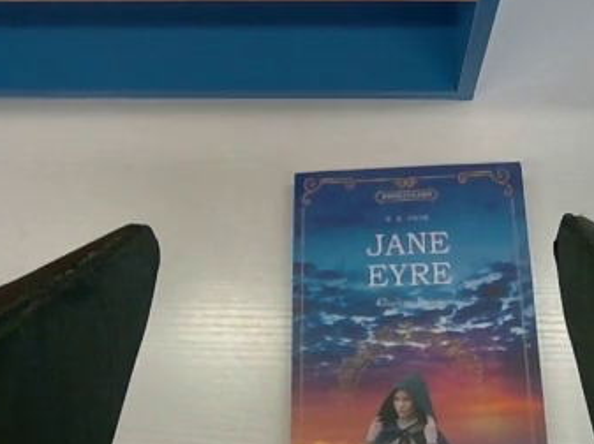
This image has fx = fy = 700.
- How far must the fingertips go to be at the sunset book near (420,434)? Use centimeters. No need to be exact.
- 28 cm
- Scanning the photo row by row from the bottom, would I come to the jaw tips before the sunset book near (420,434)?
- no
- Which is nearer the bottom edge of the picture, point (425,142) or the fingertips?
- the fingertips
